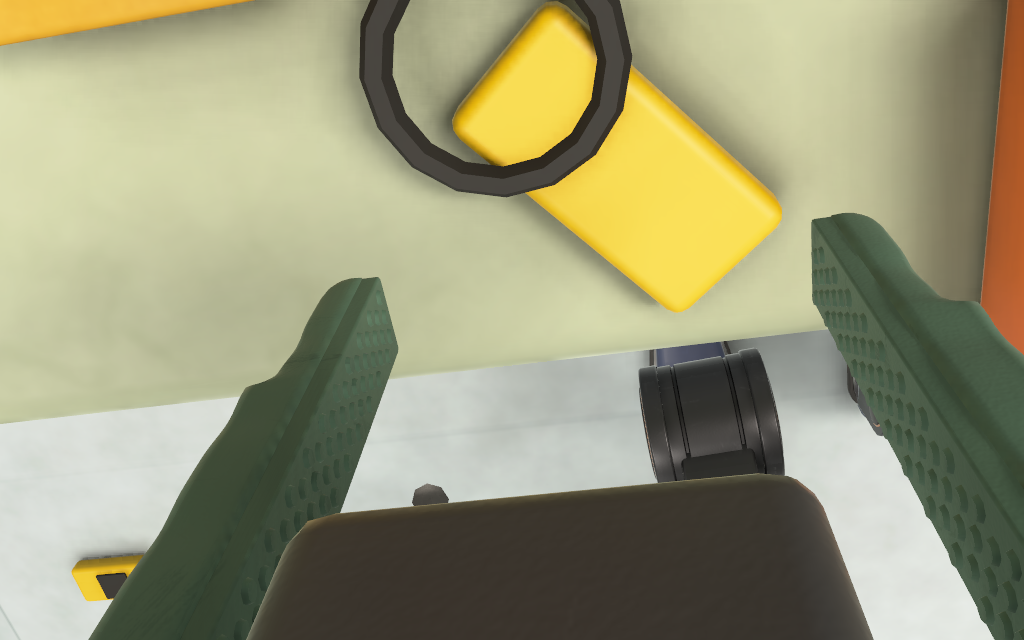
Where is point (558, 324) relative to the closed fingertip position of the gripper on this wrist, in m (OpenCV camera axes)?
(0.001, 0.008, 0.145)

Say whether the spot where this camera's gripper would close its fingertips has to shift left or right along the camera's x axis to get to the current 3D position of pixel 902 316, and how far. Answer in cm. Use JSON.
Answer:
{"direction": "right", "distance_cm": 3.9}

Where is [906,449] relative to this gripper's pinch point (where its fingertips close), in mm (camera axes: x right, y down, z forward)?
(36, 23, -53)

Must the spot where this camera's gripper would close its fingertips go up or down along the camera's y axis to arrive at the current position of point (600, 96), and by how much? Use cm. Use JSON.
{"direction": "up", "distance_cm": 5.8}

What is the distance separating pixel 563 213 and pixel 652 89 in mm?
46

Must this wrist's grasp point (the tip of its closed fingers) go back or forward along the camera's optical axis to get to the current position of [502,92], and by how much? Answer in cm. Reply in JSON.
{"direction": "forward", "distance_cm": 9.0}

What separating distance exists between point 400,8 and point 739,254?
127mm

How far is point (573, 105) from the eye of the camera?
0.846 ft

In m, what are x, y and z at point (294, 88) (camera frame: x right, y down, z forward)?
(-0.069, -0.074, 0.279)

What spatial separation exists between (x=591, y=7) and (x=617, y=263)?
0.080 meters

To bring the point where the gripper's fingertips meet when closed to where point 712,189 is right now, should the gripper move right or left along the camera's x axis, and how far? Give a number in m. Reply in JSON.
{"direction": "right", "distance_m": 0.046}

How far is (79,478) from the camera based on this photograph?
132.8 centimetres

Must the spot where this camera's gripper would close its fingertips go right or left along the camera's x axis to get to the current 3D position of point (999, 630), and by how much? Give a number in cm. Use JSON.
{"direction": "right", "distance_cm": 3.4}

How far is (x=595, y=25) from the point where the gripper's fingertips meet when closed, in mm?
108

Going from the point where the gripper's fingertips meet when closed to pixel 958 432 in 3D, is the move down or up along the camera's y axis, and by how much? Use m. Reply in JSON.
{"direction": "down", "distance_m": 0.019}

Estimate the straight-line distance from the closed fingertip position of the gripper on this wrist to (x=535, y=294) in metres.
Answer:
0.140

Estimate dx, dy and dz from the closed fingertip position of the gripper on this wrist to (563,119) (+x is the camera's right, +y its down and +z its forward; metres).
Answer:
(0.000, -0.053, 0.092)

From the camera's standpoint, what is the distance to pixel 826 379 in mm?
1164

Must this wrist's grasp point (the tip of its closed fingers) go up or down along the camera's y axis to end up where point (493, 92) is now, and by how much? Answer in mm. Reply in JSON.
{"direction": "up", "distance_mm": 61}

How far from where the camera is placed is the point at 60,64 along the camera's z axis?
0.919ft
